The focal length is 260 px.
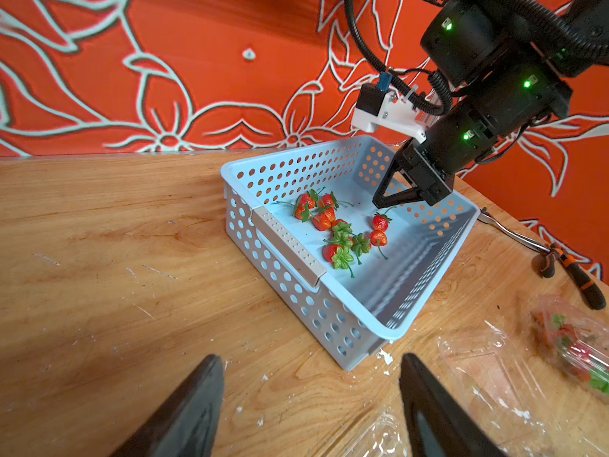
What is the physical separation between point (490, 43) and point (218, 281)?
32.5 centimetres

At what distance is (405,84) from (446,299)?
25.5cm

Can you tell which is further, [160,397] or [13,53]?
[13,53]

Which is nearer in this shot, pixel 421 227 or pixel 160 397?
pixel 160 397

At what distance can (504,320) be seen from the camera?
1.104ft

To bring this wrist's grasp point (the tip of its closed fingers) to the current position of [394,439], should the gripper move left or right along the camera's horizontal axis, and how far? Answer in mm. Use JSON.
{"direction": "right", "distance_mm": 69}

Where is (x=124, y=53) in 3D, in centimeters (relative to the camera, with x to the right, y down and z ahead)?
(-21.7, -19.8, 30.9)

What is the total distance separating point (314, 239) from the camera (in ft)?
1.090

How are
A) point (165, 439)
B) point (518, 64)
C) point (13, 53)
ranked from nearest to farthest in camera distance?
1. point (165, 439)
2. point (518, 64)
3. point (13, 53)

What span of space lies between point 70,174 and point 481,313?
527 millimetres

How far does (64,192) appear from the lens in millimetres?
279

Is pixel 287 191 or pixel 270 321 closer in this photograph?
pixel 270 321

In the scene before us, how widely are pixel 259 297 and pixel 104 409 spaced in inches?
5.09

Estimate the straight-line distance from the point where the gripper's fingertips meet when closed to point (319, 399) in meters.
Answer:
0.140

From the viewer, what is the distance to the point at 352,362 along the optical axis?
21.5cm

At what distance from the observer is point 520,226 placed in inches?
21.85

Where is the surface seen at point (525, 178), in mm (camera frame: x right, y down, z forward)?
(539, -114, 608)

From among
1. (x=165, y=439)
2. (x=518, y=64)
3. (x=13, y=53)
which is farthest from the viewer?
(x=13, y=53)

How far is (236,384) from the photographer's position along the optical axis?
20.2cm

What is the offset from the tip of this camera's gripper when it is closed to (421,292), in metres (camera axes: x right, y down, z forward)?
(0.094, 0.002, 0.114)

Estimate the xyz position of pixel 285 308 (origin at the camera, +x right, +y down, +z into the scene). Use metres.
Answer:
(-0.018, 0.074, 0.258)

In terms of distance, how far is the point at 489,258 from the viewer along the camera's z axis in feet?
1.401

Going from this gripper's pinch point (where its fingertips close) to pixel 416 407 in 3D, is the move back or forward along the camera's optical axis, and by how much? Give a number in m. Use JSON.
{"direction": "back", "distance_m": 0.022}

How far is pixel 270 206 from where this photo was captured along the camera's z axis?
348mm

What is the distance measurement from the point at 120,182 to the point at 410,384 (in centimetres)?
35.6

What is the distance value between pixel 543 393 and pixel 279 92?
0.526 meters

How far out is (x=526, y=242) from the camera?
1.634 feet
